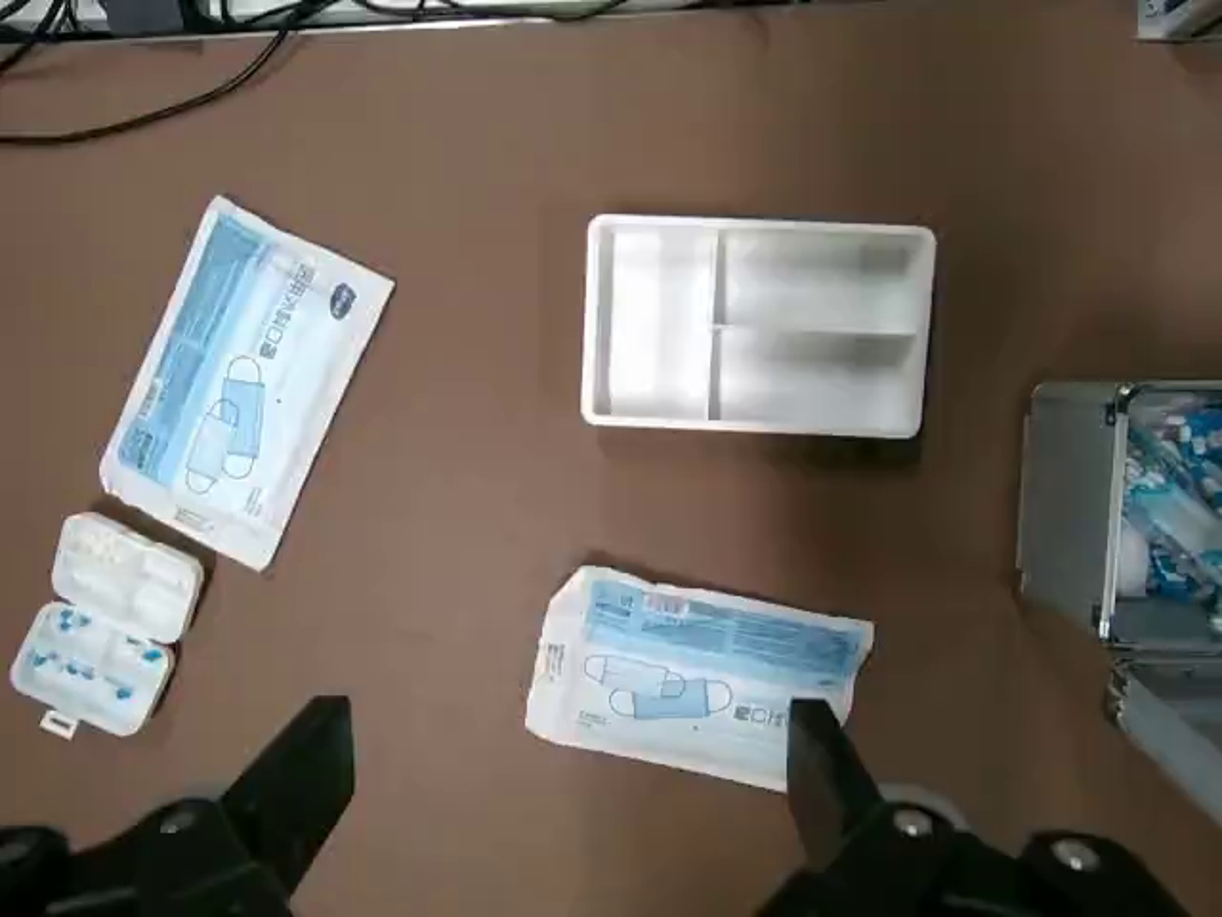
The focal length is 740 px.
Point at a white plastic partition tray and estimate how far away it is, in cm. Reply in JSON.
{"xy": [753, 325], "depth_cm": 53.7}
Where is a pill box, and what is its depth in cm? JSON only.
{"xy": [96, 660], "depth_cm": 58.6}
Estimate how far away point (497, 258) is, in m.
0.546
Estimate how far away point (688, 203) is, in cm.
53.5
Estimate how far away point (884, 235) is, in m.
0.517
